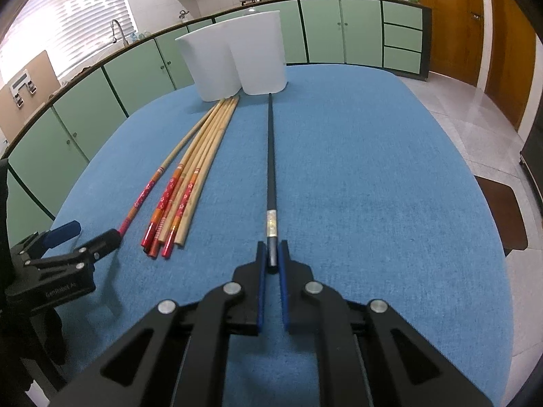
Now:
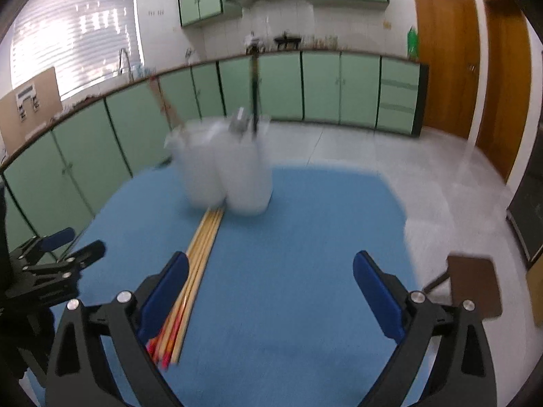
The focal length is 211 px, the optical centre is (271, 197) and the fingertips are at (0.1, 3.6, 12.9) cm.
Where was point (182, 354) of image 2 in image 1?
[191, 230]
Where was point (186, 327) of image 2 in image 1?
[198, 197]
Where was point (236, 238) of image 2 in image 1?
[255, 113]
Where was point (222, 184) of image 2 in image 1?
[237, 74]
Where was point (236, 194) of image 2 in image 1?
[252, 77]
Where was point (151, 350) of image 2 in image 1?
[150, 236]
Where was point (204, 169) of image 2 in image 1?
[217, 63]
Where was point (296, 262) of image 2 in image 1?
[323, 122]
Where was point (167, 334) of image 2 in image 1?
[173, 209]
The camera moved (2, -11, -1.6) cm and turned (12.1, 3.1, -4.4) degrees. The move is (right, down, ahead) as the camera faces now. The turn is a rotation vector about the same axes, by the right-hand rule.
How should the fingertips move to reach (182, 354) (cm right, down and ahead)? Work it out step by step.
Match in image 1: (191, 230)
Lens distortion: too large to triangulate
Depth by eye ~ 15.5 cm
Right of the camera ~ -9.2 cm
Down from the camera ~ 16.1 cm
Offset = (right, down, depth) - fingertips = (-9.2, 16.1, 15.5) - (0.1, 3.6, 12.9) = (-9.3, 12.5, 2.6) cm
Between the fingers? no
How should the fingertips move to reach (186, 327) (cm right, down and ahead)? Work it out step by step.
Match in image 1: (198, 197)
Lens distortion: too large to triangulate
Depth by eye ~ 18.0 cm
Right of the camera ~ -9.2 cm
Down from the camera ~ 13.9 cm
Offset = (right, down, depth) - fingertips = (-9.2, 13.9, 18.0) - (0.1, 3.6, 12.9) = (-9.3, 10.3, 5.1) cm
Between the fingers? no
